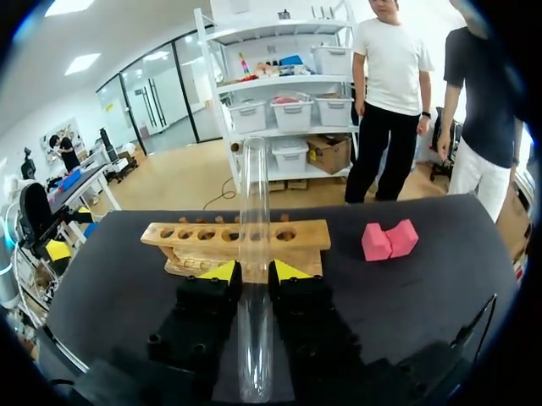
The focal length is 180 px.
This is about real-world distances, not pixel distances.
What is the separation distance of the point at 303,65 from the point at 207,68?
2.428ft

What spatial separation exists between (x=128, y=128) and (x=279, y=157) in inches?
154.11

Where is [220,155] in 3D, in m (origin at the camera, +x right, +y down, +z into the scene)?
(-0.600, -0.636, 2.624)

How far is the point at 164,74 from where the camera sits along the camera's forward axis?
2500mm

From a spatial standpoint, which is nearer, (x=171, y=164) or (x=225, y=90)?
(x=225, y=90)

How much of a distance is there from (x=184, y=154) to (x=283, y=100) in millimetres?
2469

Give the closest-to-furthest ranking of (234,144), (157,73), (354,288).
(354,288) → (234,144) → (157,73)

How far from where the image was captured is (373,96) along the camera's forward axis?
2.390 ft

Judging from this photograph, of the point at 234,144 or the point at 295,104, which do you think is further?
the point at 234,144

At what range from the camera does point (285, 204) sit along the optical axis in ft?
4.94

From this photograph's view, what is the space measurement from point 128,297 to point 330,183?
169.9 centimetres

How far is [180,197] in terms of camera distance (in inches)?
74.74

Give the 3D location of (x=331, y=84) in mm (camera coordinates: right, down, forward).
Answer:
(699, -1111, 1402)

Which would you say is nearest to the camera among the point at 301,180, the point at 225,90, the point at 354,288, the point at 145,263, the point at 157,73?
the point at 354,288

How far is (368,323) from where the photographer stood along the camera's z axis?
0.476ft

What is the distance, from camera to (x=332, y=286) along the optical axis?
0.20 meters

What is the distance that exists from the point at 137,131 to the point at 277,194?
367.6 cm

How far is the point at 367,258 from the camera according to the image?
217 mm

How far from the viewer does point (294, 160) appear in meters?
1.47

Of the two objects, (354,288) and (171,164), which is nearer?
(354,288)

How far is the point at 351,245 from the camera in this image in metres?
0.24

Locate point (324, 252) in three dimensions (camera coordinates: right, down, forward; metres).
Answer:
(0.096, 0.083, 0.247)

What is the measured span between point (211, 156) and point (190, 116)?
3.809 feet
